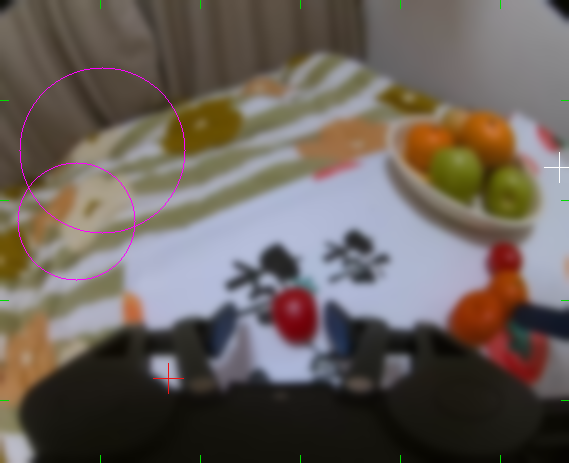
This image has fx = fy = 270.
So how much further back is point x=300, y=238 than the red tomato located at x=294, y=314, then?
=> 2.7 in
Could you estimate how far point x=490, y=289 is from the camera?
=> 5.9 in
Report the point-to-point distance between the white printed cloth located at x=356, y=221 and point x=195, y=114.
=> 29.4 in
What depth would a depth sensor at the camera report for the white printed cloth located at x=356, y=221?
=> 9.1 in
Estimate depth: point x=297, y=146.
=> 25.0 in
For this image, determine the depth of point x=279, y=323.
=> 6.2 in
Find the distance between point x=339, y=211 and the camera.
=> 9.5 in
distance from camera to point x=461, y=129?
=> 8.4 in
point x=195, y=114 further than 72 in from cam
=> no
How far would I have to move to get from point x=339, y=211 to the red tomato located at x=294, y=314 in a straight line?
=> 4.6 in
